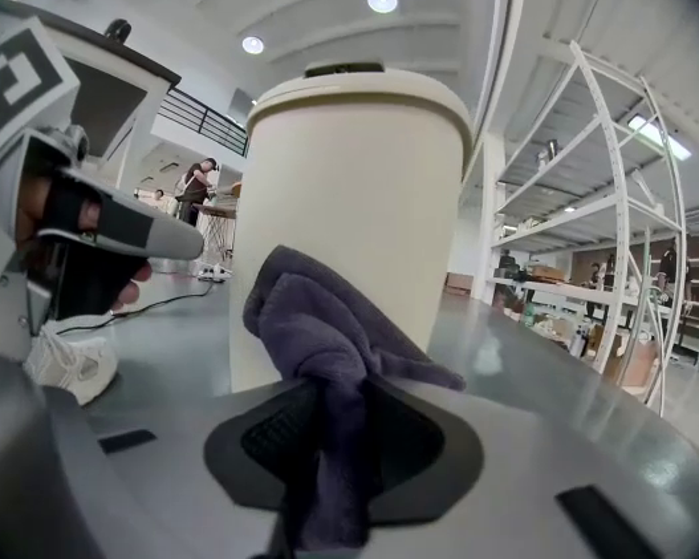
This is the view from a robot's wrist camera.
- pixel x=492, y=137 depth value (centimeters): 208.1
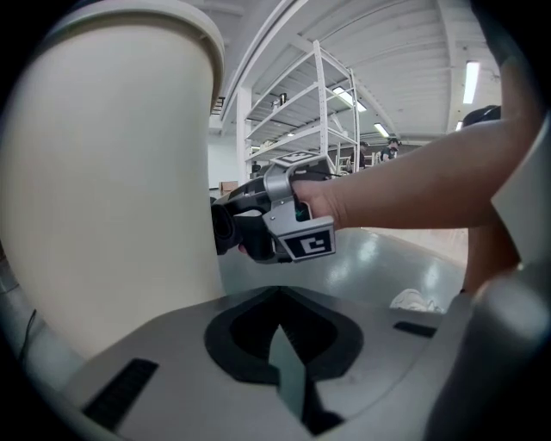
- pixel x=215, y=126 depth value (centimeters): 373.9
